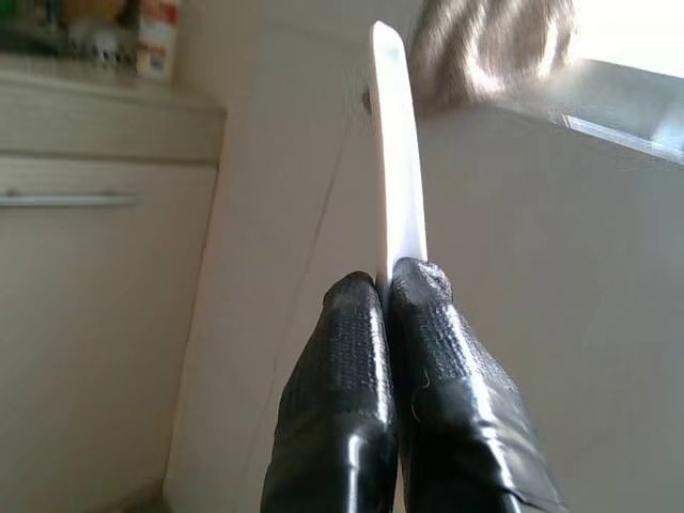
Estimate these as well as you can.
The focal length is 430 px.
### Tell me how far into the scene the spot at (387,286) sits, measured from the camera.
8.4 cm

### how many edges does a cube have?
twelve edges

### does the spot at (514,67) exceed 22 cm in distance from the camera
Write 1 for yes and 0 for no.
1

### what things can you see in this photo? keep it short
black gripper fingers, a thin white object, a cabinet, a bottle or carton

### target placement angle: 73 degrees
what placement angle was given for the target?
the target placement angle is 73 degrees.

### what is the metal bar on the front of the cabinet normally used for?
it's a handle for pulling the cabinet open.

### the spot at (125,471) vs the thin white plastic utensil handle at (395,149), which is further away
the spot at (125,471)

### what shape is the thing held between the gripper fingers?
long and thin with a rounded end

